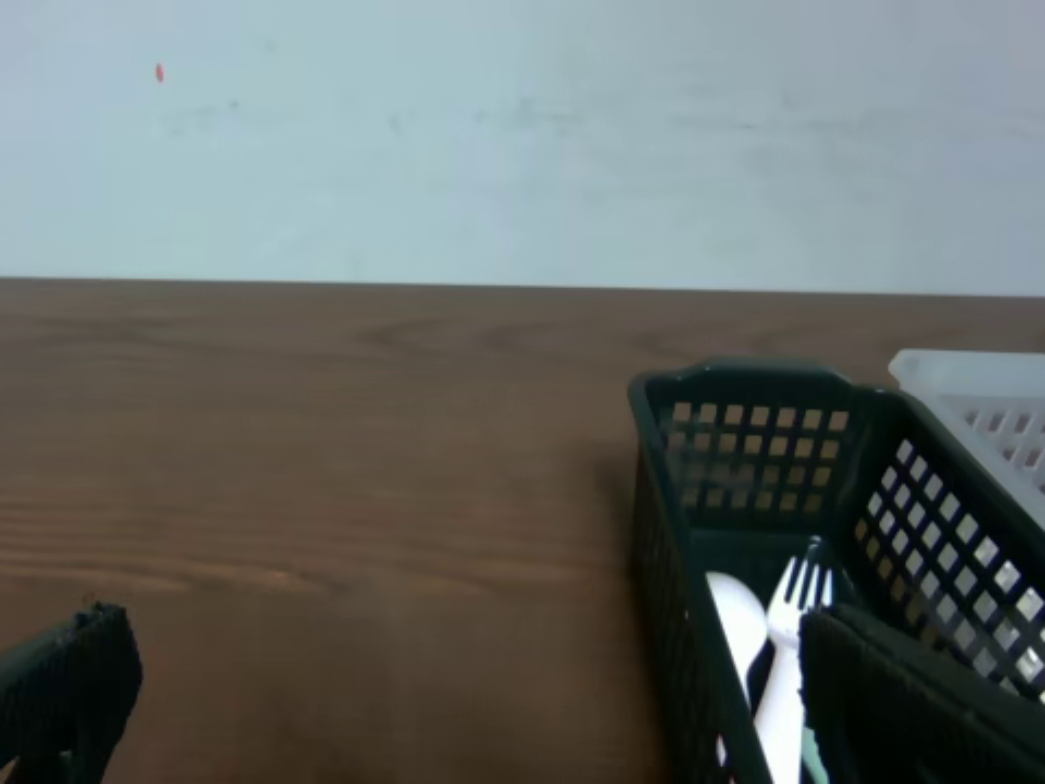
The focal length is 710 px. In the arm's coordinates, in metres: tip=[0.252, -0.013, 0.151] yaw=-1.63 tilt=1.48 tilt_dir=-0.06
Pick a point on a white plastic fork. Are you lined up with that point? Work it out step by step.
White plastic fork: pixel (810, 586)
Where the gripper would land if it went straight down: below the picture
Gap right in the picture ~ 0.170 m
Gap up in the picture ~ 0.166 m
Picture right, in the arm's axes = (cos(yaw), sin(yaw)) = (cos(-1.63), sin(-1.63)) = (-0.059, -0.998)
Picture up, in the arm's axes = (-sin(yaw), cos(yaw)) = (0.998, -0.059)
Move = gap right * picture right + gap up * picture up = 0.170 * (-0.059, -0.998) + 0.166 * (0.998, -0.059) = (0.156, -0.179) m
New position = tip + move = (0.252, -0.013) + (0.156, -0.179) = (0.408, -0.192) m
Length of the move = sqrt(0.156**2 + (-0.179)**2) = 0.237 m
Lined up (within 0.02 m)? 0.237 >= 0.02, so no
